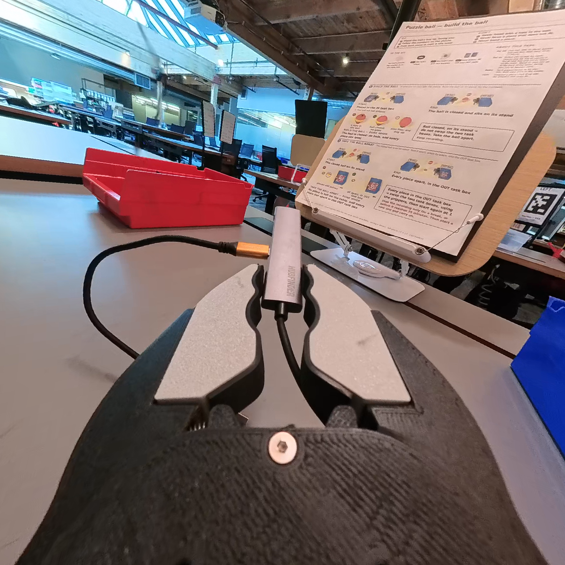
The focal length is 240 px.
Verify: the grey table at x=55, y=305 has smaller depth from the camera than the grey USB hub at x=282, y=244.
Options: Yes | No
No
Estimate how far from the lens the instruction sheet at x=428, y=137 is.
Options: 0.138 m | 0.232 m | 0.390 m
0.390 m
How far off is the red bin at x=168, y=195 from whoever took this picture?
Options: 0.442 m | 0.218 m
0.442 m
